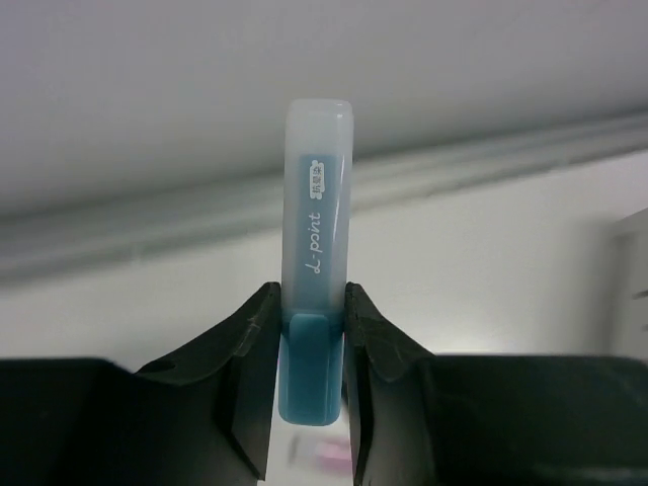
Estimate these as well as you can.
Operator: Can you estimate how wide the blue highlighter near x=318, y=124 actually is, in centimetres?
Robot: 2.1 cm
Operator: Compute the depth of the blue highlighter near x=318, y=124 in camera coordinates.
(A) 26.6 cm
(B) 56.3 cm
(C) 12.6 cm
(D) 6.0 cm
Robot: (C)
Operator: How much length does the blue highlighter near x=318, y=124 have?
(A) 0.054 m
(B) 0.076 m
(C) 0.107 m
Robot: (C)
